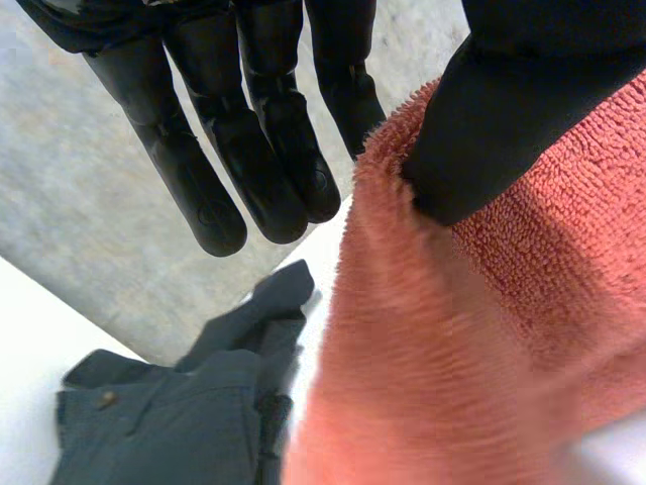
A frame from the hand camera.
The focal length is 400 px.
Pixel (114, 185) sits 23.8 inches from the camera.
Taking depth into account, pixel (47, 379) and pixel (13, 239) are 10.1 inches apart.
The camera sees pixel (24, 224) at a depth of 23.0 inches.
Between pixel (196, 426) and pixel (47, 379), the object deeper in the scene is pixel (47, 379).
